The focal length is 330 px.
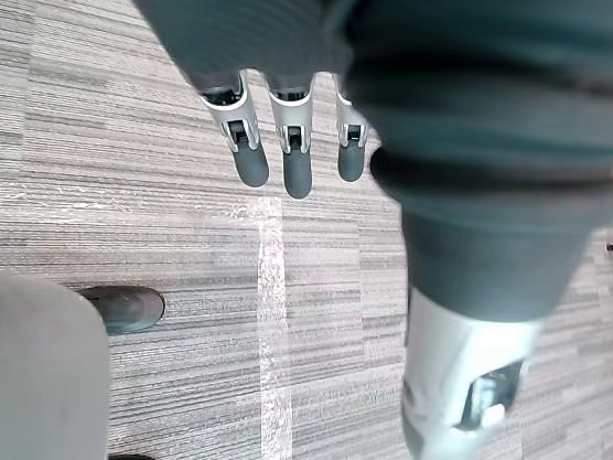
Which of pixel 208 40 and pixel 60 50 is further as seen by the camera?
pixel 60 50

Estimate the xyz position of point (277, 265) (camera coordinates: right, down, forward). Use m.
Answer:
(-0.050, 0.062, 0.587)

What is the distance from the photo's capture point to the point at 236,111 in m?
0.120

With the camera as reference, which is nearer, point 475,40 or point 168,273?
point 475,40

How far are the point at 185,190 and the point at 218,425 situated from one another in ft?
1.224

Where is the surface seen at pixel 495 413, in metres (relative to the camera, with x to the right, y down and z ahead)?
(0.037, 0.036, 0.063)

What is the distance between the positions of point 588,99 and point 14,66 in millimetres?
665

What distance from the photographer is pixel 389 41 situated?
4.8 cm

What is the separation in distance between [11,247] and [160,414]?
0.304m

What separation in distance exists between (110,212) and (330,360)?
0.435m

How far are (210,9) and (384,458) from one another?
758 mm

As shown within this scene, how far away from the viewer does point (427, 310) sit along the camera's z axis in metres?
0.060

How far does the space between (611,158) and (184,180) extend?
558 mm

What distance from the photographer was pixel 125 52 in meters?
0.542

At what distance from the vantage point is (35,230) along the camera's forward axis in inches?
18.67

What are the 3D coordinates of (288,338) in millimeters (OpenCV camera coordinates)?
(-31, 189, 582)

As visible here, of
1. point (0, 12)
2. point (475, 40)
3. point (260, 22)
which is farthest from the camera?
point (0, 12)

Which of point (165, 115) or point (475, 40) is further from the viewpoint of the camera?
point (165, 115)

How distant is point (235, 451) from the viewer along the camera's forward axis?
0.533 meters

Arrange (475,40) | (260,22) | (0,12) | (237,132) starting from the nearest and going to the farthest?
1. (475,40)
2. (260,22)
3. (237,132)
4. (0,12)

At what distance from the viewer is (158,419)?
0.497m

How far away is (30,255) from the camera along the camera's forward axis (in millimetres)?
468

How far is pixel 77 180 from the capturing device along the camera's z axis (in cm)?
49.9
